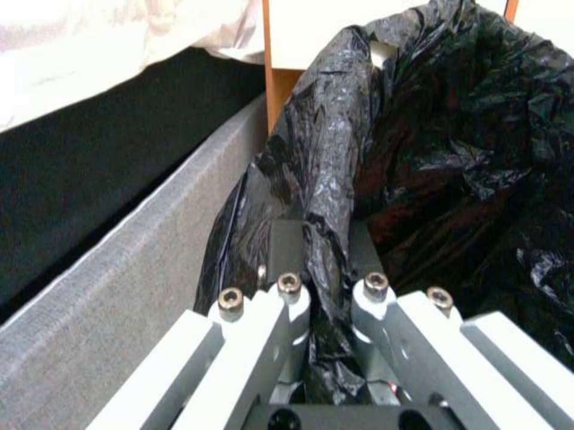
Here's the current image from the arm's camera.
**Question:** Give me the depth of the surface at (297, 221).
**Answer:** 0.119 m

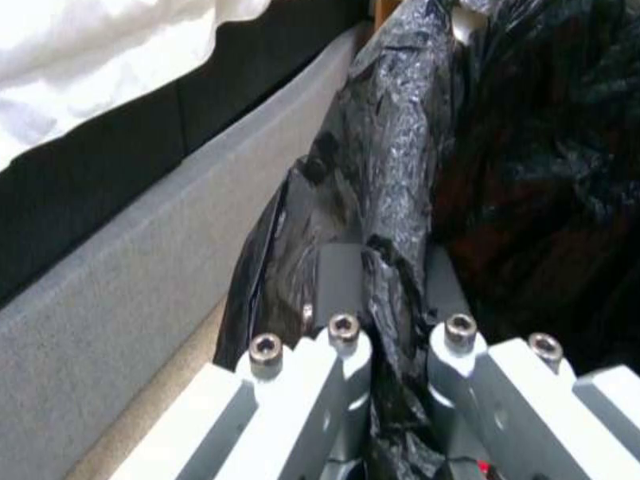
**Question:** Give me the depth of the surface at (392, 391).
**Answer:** 0.094 m

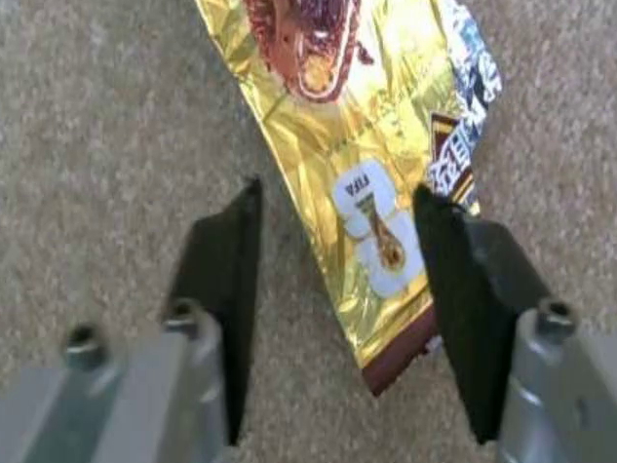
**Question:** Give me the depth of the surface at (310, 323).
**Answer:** 0.156 m

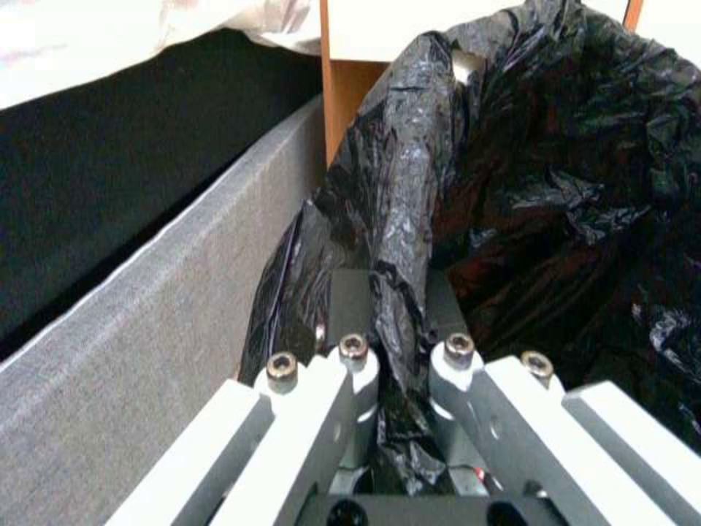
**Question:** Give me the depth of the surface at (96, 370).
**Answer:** 0.285 m

